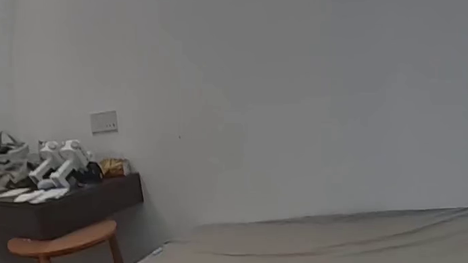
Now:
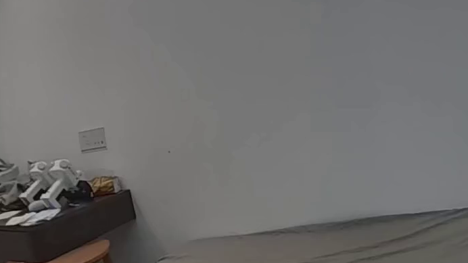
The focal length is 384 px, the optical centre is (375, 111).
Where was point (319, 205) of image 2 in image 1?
[326, 197]
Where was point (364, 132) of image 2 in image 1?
[374, 126]
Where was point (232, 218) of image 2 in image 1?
[239, 206]
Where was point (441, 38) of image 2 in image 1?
[455, 38]
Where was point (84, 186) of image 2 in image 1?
[93, 167]
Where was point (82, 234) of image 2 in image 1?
[89, 214]
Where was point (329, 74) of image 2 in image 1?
[342, 67]
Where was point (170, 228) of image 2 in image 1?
[177, 213]
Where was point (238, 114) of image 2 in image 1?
[250, 103]
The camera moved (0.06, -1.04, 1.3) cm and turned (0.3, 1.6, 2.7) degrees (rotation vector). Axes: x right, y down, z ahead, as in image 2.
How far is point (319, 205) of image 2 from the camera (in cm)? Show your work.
Same point in image 1: (326, 197)
Lens distortion: small
Without the rotation = (326, 197) rotated by (-0.3, -1.6, -2.7) degrees = (319, 202)
Parallax in y = 202 - 205 = -3 px, too small to triangulate
Estimated depth ≈ 146.9 cm
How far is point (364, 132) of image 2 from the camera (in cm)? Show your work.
Same point in image 1: (374, 126)
Lens distortion: small
Without the rotation = (374, 126) rotated by (-0.3, -1.6, -2.7) degrees = (364, 128)
Parallax in y = 128 - 132 = -4 px, too small to triangulate
Estimated depth ≈ 145.5 cm
